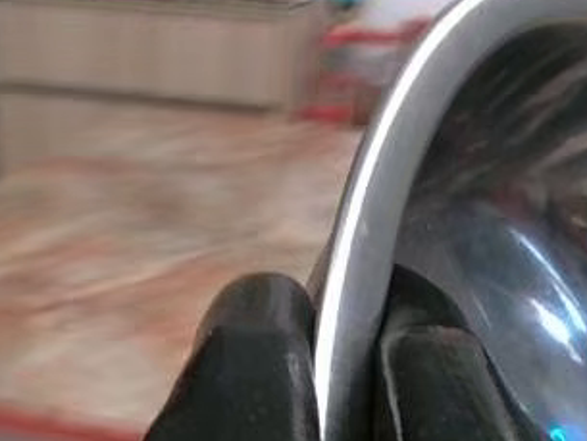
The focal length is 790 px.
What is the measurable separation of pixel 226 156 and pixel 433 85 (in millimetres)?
898

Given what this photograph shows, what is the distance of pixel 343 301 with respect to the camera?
79 mm

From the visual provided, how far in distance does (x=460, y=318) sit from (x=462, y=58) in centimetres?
3.6

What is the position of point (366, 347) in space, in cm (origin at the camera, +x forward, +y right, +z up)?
(7.9, 0.7, -1.3)

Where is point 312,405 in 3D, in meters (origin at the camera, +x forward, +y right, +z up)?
(0.066, 0.002, -0.016)

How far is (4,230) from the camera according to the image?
2.407 ft

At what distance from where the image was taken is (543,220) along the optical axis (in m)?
0.17

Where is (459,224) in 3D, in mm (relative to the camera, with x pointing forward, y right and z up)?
(154, 32, -1)

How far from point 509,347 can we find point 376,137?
0.295 feet

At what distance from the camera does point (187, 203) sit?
32.53 inches

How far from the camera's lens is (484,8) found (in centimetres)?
10.7

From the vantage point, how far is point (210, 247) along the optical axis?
728mm

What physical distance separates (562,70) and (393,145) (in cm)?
6.4

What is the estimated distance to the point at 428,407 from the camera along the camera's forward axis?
0.221 ft

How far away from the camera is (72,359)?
494 millimetres

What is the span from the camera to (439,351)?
7.3 cm

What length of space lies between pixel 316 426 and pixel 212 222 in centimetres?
72.4

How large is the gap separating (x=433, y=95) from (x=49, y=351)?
0.46m

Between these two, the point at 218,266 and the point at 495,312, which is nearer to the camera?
the point at 495,312
